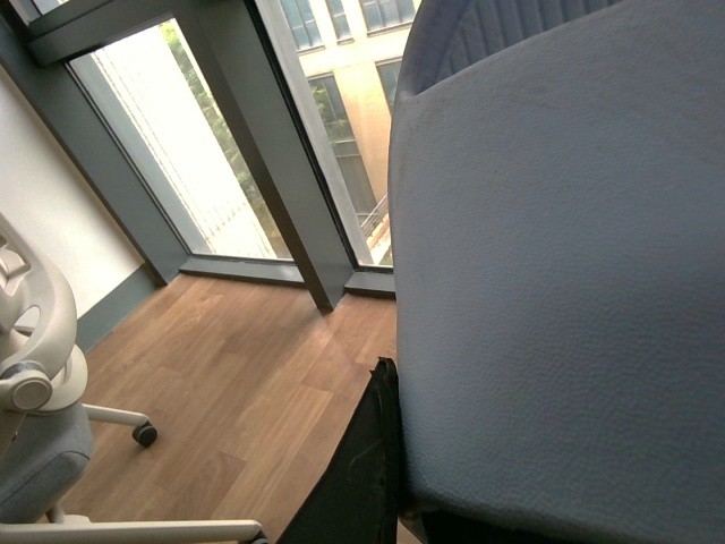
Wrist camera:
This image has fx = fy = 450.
Of the surface at (530, 375) and the surface at (199, 363), which sits deeper in the scene? -> The surface at (199, 363)
Looking at this photo, what's the depth of the surface at (468, 341)? -> 7.1 centimeters
In this image, is the surface at (554, 59) over 20 centimeters away from the camera? Reply YES or NO. -> NO
How long would a straight line from the surface at (492, 398) to the surface at (530, 375) be? -> 0.7 centimeters
Depth estimate for the surface at (492, 398), please. -> 6.6 centimeters
depth from camera for the surface at (570, 491) -> 5.9 centimeters
